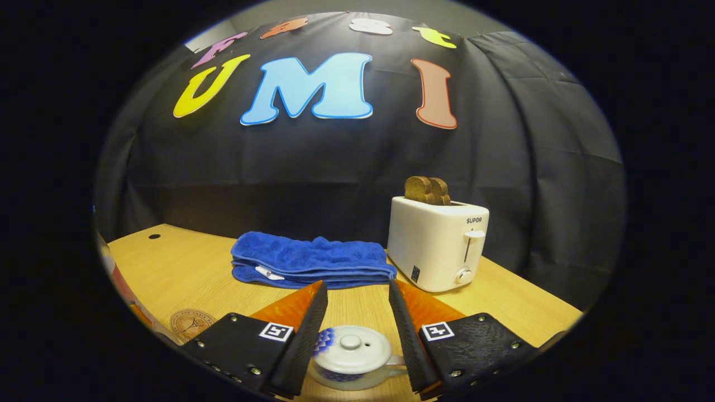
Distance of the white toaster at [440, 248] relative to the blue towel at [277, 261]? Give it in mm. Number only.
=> 280
